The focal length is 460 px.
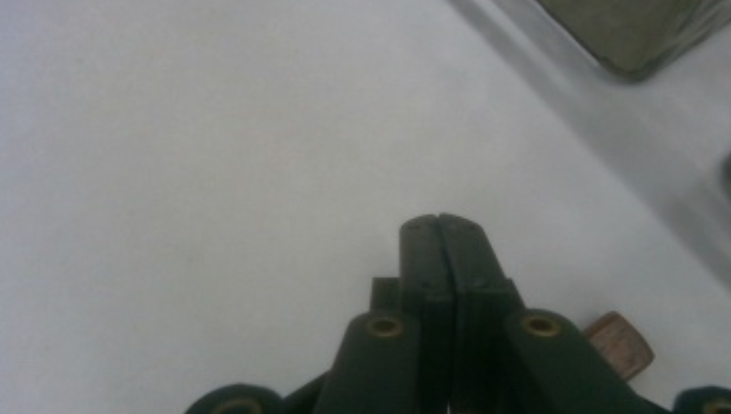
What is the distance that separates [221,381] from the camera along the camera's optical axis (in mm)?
139

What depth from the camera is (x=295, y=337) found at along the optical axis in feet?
0.458

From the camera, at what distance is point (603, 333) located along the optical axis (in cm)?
11.6

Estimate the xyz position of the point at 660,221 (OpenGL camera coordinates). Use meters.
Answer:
(0.091, -0.004, -0.134)

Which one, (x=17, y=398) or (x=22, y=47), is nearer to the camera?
(x=17, y=398)

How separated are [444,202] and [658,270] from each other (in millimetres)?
67

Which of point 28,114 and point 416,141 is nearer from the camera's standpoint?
point 416,141

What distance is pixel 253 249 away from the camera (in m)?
0.152

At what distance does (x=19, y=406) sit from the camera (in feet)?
0.479

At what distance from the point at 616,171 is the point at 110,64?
0.193m

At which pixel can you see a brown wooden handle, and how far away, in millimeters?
(618,345), 114 millimeters

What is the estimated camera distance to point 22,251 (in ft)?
0.541

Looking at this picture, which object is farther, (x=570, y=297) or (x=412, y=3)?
(x=412, y=3)

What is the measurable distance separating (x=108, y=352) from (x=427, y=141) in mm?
123

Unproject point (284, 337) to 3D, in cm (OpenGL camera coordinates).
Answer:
(-2.4, -4.0, -14.0)

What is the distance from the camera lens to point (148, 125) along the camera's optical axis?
176 mm

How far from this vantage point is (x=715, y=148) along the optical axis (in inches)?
5.45

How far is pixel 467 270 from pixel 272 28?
5.56 inches
